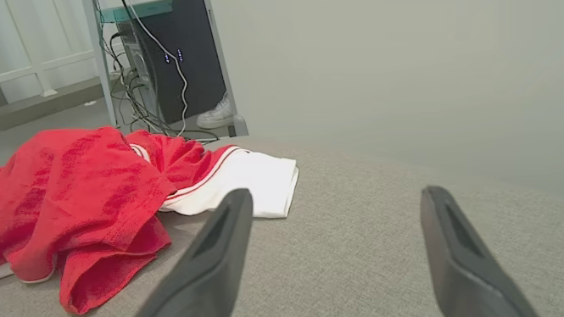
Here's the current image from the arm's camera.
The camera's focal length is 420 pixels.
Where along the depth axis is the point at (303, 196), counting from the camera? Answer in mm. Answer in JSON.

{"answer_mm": 410}

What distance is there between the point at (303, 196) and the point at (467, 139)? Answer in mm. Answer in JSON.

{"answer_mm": 387}

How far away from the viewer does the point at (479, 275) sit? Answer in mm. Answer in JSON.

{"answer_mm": 79}

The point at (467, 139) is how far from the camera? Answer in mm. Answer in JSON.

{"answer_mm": 665}

